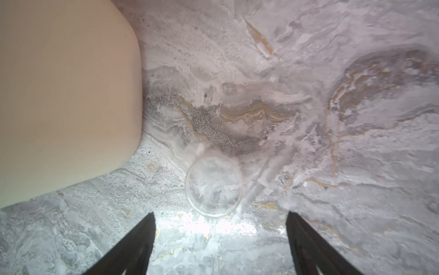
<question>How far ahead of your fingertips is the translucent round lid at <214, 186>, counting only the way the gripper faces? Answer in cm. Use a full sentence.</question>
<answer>Counting only the direction the gripper points, the translucent round lid at <214, 186> is ahead of the jaw tips by 7.5 centimeters.</answer>
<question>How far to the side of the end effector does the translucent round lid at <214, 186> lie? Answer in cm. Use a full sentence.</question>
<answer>The side-to-side move that centers the gripper on the translucent round lid at <214, 186> is 0.7 centimeters to the left.</answer>
